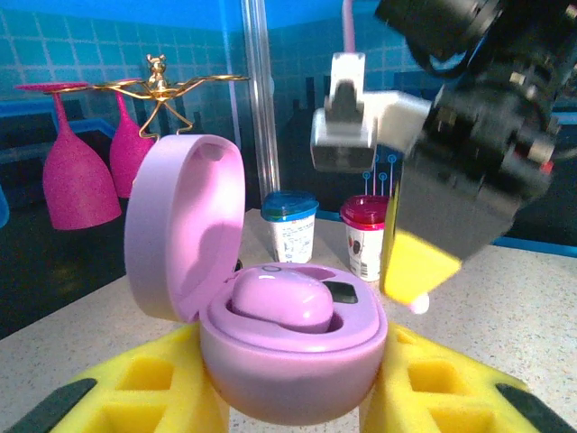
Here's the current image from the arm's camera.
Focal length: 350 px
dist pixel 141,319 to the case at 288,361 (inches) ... 18.7
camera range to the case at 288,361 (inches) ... 2.7
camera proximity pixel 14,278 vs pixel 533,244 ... pixel 14,278
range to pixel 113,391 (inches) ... 2.5
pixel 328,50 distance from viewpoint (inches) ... 28.2
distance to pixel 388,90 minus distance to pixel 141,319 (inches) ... 7.7
